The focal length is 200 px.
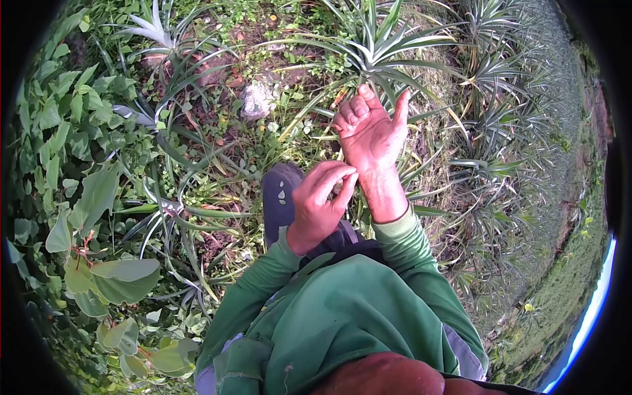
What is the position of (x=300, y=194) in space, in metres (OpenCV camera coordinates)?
(-0.017, 0.009, 0.278)

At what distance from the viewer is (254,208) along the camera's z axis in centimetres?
90.5

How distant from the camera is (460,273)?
1.561 metres

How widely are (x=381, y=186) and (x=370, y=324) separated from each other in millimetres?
197

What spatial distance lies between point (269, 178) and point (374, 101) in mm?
500

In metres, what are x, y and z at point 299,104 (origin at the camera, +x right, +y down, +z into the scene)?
(-0.074, -0.451, 1.024)

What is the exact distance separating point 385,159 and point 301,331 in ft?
0.810

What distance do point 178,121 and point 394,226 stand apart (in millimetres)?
1148

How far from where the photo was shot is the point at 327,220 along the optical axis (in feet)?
0.948

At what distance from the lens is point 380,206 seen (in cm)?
31.3

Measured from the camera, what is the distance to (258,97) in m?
0.900

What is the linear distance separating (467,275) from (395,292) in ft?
7.656

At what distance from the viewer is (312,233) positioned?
0.996 ft

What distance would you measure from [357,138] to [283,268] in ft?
0.853

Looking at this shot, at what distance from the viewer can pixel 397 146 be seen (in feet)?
0.868

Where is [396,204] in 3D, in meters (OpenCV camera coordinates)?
(0.134, 0.025, 0.305)

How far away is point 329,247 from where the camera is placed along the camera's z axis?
2.089 ft

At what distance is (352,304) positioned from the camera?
0.210 m
